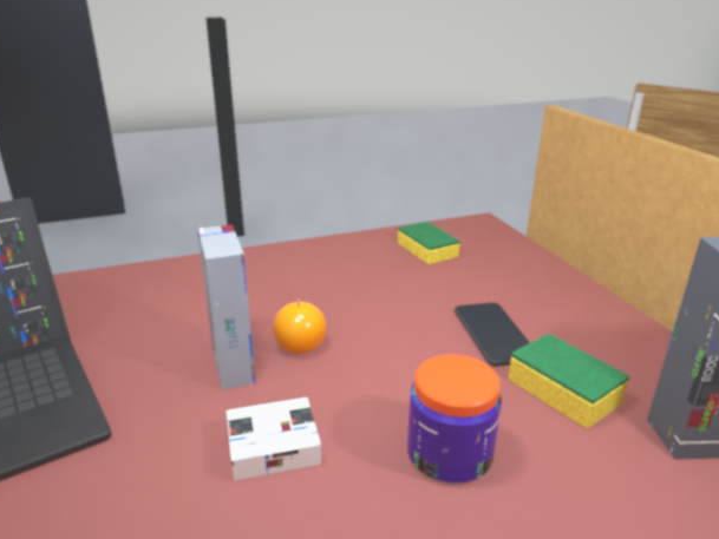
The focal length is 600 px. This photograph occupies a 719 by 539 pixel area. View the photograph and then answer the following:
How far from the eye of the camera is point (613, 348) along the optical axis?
2.565ft

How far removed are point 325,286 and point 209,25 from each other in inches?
79.08

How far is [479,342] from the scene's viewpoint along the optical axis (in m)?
0.777

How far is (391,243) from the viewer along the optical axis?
42.28 inches

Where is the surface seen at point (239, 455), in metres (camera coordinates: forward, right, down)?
(0.569, -0.115, 0.178)

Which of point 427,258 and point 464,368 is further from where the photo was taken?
point 427,258

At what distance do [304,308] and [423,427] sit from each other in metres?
0.251

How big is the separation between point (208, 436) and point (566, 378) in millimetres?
393

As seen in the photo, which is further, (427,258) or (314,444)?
(427,258)

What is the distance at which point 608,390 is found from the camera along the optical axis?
25.22 inches

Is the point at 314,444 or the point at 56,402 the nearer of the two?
the point at 314,444

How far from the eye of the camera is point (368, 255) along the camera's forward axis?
102.9 cm

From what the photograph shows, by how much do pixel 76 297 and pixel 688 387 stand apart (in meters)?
0.808

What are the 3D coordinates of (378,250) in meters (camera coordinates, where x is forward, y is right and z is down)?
(1.047, 0.033, -0.033)

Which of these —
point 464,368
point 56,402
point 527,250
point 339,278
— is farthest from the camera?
point 527,250

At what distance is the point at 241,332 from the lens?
0.673 meters

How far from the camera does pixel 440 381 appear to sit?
1.838ft

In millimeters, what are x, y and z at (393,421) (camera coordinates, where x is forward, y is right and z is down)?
(653, 38, 167)

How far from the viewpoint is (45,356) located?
2.411 feet

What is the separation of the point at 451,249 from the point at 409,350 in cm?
28.7

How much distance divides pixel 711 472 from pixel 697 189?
450 mm

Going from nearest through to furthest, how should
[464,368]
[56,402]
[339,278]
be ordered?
[464,368], [56,402], [339,278]

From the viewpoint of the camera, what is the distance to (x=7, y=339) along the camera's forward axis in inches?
28.70
